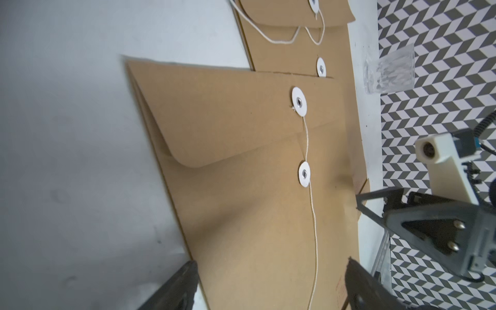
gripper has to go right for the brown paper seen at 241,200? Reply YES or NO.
NO
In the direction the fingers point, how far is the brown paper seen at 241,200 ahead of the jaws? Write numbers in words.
four centimetres
